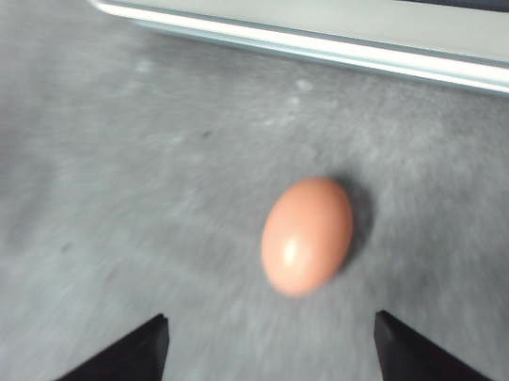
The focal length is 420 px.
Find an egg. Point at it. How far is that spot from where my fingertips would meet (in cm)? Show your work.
Where the fingertips would meet: at (274, 326), depth ≈ 12.3 cm
Egg: at (308, 230), depth ≈ 19.7 cm
Forward = object depth - fingertip depth = 19.7 - 12.3 = 7.4 cm
Right of the fingertips ≈ 1.6 cm
Down from the fingertips ≈ -2.7 cm
Total distance = √(forward² + right² + down²) = √(7.4² + 1.6² + (-2.7)²) = 8.0 cm
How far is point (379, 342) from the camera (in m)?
0.117
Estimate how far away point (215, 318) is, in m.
0.243
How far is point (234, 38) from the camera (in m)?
0.252
